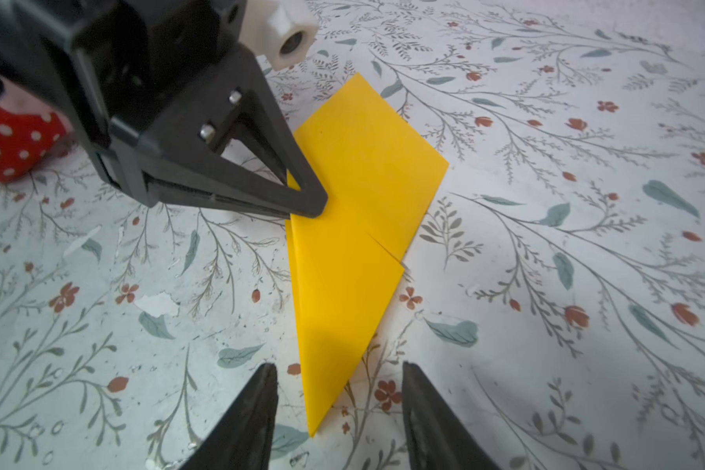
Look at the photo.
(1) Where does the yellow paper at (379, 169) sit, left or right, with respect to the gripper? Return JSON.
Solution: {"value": "right"}
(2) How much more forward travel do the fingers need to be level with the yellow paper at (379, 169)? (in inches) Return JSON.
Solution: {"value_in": 4.6}
